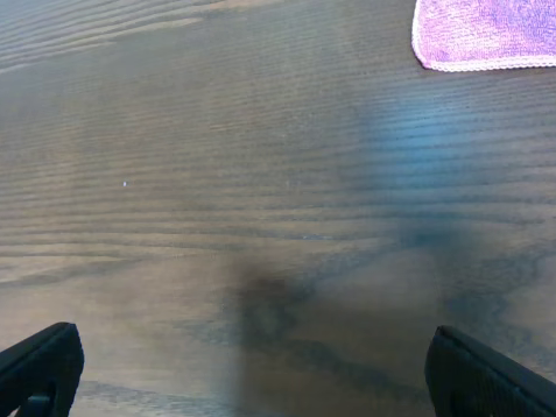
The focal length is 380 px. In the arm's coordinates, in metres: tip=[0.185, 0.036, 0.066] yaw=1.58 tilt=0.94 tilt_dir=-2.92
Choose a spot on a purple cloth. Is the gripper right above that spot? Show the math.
Purple cloth: pixel (473, 34)
Spot straight below the gripper: (296, 364)
Gap right in the picture ≈ 0.103 m
Gap up in the picture ≈ 0.162 m
Picture right, in the arm's axes = (cos(yaw), sin(yaw)) = (cos(1.58), sin(1.58)) = (-0.009, 1.000)
Picture up, in the arm's axes = (-sin(yaw), cos(yaw)) = (-1.000, -0.009)
Move = gap right × picture right + gap up × picture up = 0.103 × (-0.009, 1.000) + 0.162 × (-1.000, -0.009) = (-0.163, 0.102) m
Target = tip + move = (0.185, 0.036) + (-0.163, 0.102) = (0.022, 0.138) m
Distance to move = √((-0.163)² + 0.102²) = 0.192 m
Lined up (within 0.02 m)? 0.192 ≥ 0.02, so no
